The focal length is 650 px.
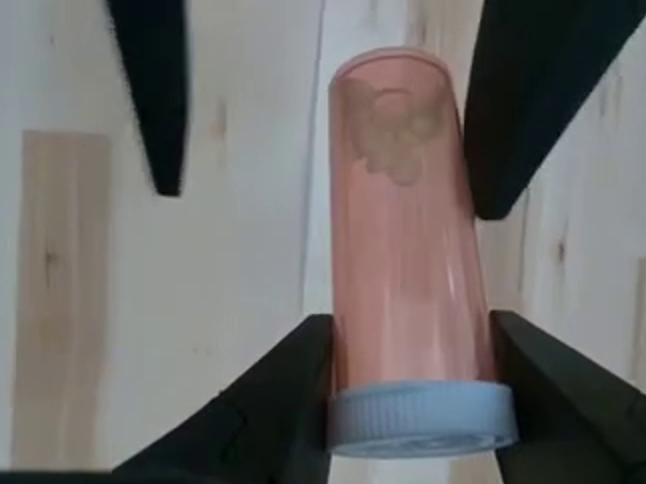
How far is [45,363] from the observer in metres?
0.306

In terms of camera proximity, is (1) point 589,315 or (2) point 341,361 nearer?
(2) point 341,361

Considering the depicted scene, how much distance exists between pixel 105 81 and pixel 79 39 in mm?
21

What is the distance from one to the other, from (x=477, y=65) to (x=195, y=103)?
8.72 inches

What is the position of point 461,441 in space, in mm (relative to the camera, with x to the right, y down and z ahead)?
(18, 26, 85)

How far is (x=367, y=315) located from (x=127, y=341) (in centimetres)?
24.5

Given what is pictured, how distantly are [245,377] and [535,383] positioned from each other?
0.119 ft

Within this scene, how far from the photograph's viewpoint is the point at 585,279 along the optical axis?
1.201 ft

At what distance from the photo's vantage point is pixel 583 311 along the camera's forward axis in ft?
1.206

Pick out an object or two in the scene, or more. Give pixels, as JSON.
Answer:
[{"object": "pink see-through medicine bottle", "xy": [401, 209]}]

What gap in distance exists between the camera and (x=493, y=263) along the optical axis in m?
0.352

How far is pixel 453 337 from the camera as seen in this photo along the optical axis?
0.088 m

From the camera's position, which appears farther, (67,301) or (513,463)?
(67,301)

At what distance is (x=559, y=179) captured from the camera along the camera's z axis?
35.7 cm

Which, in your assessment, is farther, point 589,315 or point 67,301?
point 589,315

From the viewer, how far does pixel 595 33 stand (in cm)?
8.8

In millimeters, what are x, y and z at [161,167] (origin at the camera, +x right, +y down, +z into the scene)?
(-22, -10, 90)

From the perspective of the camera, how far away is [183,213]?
313 mm
